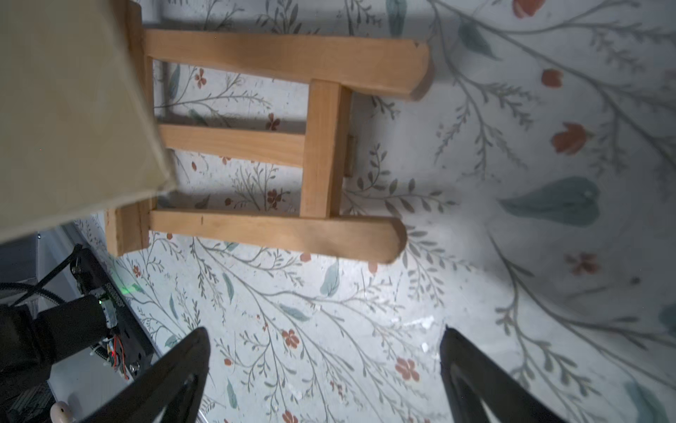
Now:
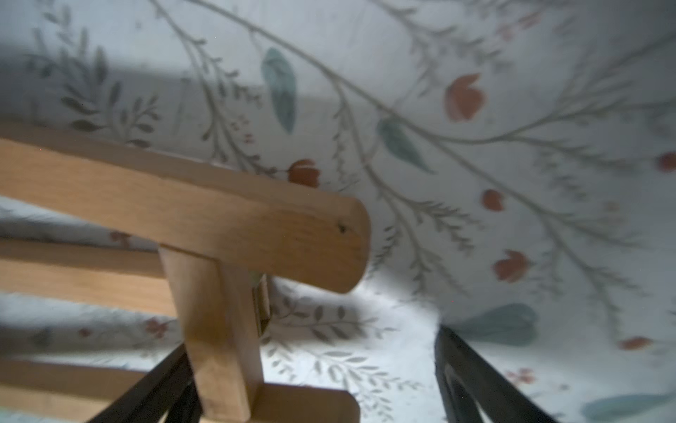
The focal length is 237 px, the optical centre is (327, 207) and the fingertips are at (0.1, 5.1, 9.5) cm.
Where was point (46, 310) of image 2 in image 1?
[212, 182]
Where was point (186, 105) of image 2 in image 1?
[335, 31]
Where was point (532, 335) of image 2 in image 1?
[594, 214]
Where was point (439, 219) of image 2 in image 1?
[503, 98]
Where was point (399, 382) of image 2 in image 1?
[454, 261]
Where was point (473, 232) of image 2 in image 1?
[533, 107]
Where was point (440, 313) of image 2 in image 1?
[499, 186]
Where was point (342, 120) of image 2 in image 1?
[434, 28]
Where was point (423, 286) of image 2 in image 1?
[484, 159]
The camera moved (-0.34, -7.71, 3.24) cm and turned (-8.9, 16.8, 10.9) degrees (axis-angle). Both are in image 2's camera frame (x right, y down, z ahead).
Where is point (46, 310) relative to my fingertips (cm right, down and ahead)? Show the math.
Same point in image 1: (212, 182)
Lens distortion: small
With the camera's turn undone = (212, 182) rotated by (8.9, -16.8, -10.9) degrees = (96, 170)
Shift in y = 170 − 310 = -140 px
Pixels from centre = 170 − 207 = -37 px
Depth = (focal length × move down − pixels from centre × move ahead) ÷ shift = (237 × (-7.71) − (-37) × 3.24) ÷ (-140) = (-1827.27 − (-119.88)) ÷ (-140) = -1707.39 ÷ (-140) = 12.2 cm
Right of the camera ≈ -14.5 cm
Down from the camera ≈ 4.9 cm
From the fingertips = (right, down, depth) − fingertips = (-14.5, 4.9, 12.2) − (0.1, 5.1, 9.5) = (-14.6, -0.2, 2.7) cm
If I closed now, would that point be between the fingertips? no
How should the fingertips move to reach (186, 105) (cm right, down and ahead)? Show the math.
Same point in image 1: (335, 31)
Lens distortion: small, but non-square pixels can throw off triangulation
Depth by eye ≈ 8.2 cm
Right of the camera ≈ -4.9 cm
Down from the camera ≈ -3.3 cm
From the fingertips = (right, down, depth) − fingertips = (-4.9, -3.3, 8.2) − (0.1, 5.1, 9.5) = (-5.0, -8.4, -1.3) cm
If I closed now, would that point be between the fingertips? no
